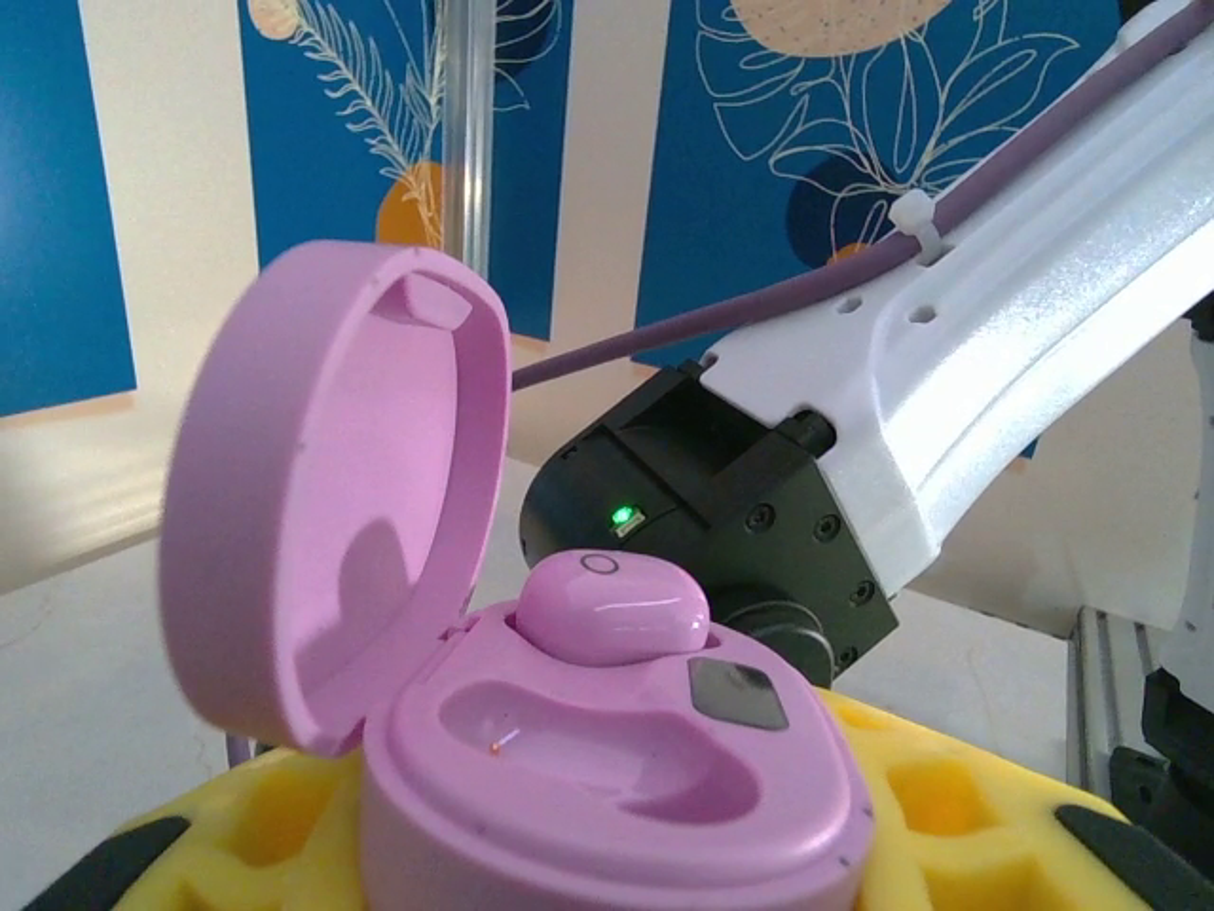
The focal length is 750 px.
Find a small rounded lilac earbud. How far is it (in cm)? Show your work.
Pixel: (592, 608)
Endpoints: (516, 608), (708, 608)
Span in pixels = 708 - 516 = 192 px
True span ≈ 2.2 cm
Distance from the camera = focal length · true span / span in pixels = 750 · 2.2 / 192 = 8.6 cm
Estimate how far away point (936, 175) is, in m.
0.648
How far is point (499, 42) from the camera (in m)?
0.819
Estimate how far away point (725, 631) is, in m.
0.089
